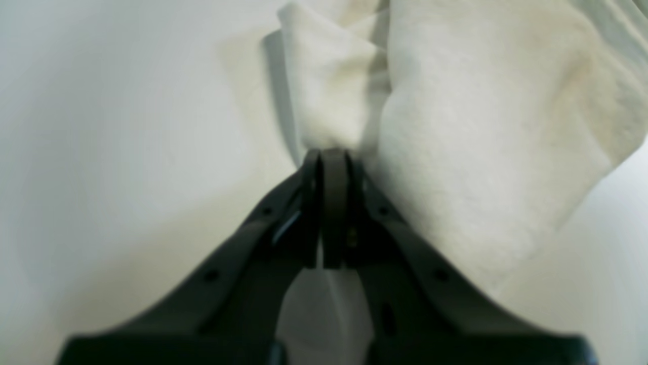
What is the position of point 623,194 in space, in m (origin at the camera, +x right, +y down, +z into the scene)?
(0.160, 0.005, 0.147)

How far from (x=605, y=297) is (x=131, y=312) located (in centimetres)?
22.4

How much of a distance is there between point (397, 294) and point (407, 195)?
5.2 centimetres

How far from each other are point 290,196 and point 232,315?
4.1 cm

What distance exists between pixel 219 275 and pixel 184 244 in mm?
72

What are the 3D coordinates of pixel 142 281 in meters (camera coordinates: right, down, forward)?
(-0.080, 0.041, 0.117)

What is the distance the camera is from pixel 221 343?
0.132 ft

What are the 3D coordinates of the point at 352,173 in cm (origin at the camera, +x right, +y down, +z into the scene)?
(0.8, -0.4, 10.0)

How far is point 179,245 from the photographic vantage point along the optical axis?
12.2 centimetres

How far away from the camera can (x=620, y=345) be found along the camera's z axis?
5.27 inches

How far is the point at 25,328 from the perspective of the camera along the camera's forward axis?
4.23 inches

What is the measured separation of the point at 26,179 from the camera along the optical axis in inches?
4.55

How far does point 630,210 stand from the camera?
146 mm

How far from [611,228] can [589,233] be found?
1.4 cm

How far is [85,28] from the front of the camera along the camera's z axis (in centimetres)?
13.0

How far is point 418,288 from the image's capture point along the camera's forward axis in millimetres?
60

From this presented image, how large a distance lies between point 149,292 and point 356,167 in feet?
0.34

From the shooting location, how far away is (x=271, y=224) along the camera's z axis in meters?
0.08
